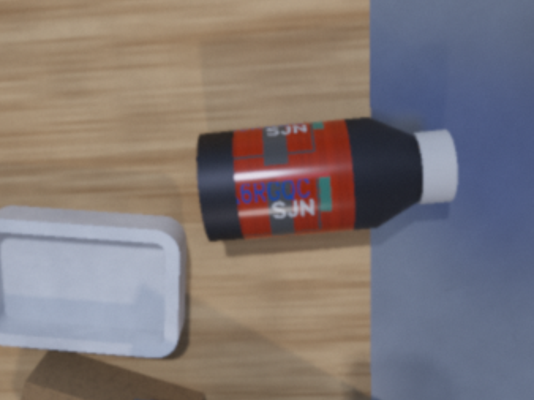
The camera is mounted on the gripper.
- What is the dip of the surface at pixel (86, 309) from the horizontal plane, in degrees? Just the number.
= 0
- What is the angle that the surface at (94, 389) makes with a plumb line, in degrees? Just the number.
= 0
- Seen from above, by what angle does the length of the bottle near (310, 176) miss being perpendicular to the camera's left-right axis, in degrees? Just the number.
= 80
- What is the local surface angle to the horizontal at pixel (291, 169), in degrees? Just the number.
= 23
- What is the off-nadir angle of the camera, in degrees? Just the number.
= 16
